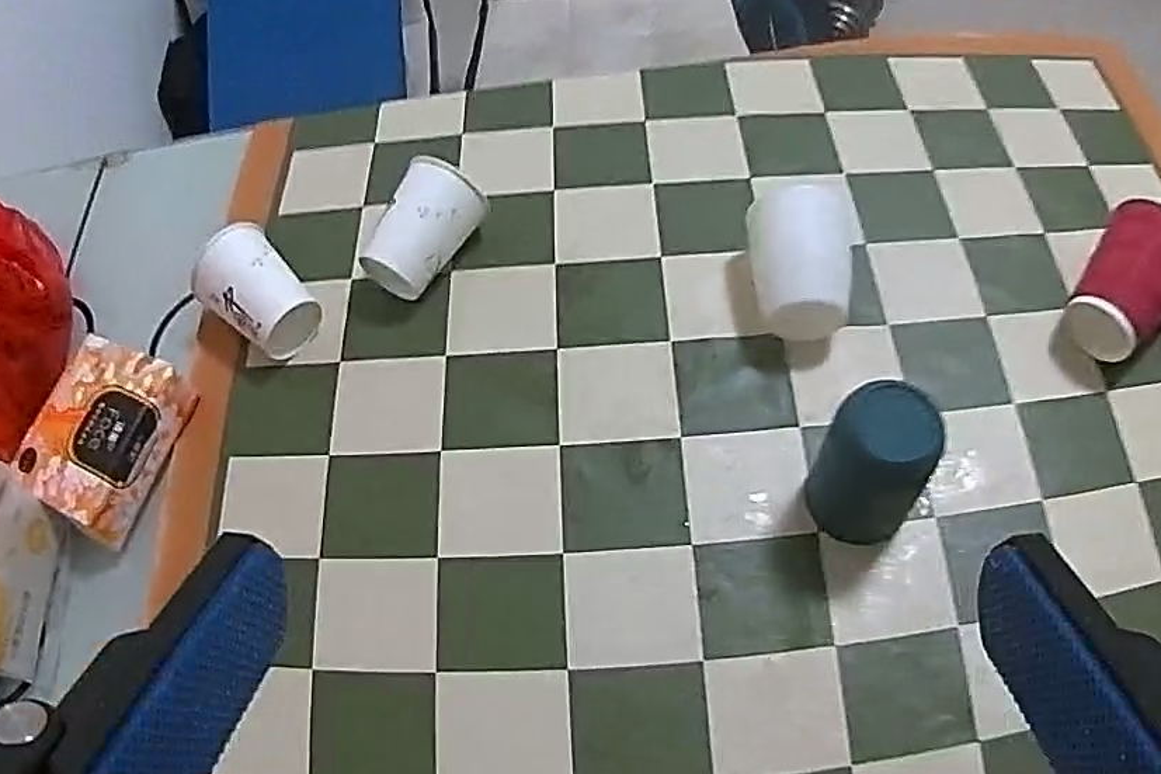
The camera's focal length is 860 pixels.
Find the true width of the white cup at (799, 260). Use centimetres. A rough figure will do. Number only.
7
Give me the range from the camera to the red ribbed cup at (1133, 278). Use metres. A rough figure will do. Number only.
0.55
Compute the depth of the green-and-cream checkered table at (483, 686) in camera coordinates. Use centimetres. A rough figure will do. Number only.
47
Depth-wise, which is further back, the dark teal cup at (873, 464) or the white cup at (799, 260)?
white cup
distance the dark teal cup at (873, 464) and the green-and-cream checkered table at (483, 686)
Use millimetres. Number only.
260
